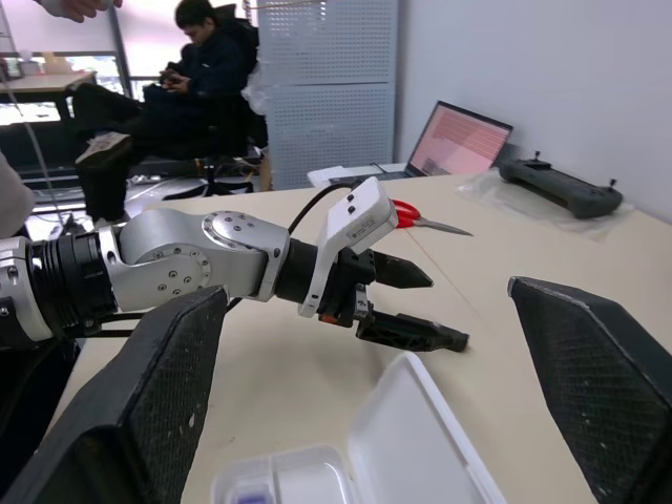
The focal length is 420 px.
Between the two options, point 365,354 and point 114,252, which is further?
point 365,354

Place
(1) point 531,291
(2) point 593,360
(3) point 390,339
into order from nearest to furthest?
(2) point 593,360
(1) point 531,291
(3) point 390,339

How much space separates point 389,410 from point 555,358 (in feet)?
0.628

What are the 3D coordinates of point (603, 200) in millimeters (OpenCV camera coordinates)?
(414, -80, 624)

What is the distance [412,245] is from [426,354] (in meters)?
0.221

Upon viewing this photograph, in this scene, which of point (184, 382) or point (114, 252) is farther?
point (114, 252)

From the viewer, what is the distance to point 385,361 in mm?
367

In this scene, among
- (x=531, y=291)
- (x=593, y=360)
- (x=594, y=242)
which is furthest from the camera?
(x=594, y=242)

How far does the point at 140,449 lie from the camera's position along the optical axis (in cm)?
5.8

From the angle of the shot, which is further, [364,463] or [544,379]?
[364,463]

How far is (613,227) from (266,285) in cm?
57.6

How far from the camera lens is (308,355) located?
1.220ft

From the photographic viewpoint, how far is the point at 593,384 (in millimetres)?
70

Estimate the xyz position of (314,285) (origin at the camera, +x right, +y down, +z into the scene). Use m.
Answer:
(-0.012, 0.023, 0.300)

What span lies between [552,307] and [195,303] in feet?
0.234

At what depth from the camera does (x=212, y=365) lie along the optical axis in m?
0.089

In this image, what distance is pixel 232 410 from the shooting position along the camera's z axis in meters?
0.319

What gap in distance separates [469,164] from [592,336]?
104.7cm

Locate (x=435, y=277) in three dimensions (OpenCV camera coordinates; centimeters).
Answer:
(12.5, 3.0, 49.6)

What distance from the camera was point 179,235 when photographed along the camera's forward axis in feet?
0.869

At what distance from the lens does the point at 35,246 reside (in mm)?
251

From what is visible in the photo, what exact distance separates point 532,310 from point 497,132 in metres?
0.991

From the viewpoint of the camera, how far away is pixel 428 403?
0.730 ft
